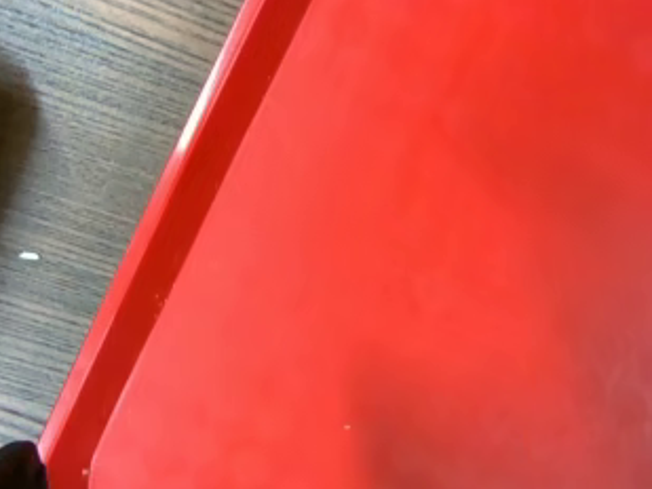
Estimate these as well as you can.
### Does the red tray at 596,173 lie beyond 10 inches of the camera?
nope

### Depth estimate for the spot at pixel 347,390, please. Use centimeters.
22.6 centimeters

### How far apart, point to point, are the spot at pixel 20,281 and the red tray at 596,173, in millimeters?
187 millimeters

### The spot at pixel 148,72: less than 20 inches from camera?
yep

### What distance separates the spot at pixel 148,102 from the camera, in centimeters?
21.6 centimeters

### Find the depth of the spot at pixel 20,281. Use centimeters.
22.4 centimeters

